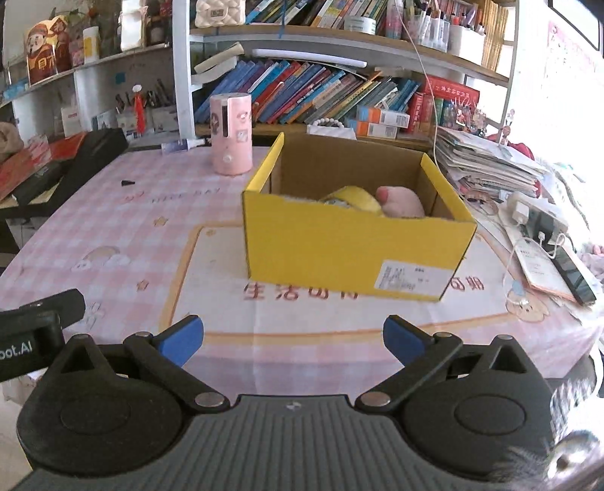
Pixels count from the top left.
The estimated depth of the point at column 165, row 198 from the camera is 0.482 metres.
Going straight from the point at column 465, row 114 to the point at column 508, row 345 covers 0.870 metres.
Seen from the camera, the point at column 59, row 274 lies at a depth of 0.315 metres.
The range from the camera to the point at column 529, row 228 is 0.438 metres.
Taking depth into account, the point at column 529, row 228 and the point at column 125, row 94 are 1.232 metres apart.
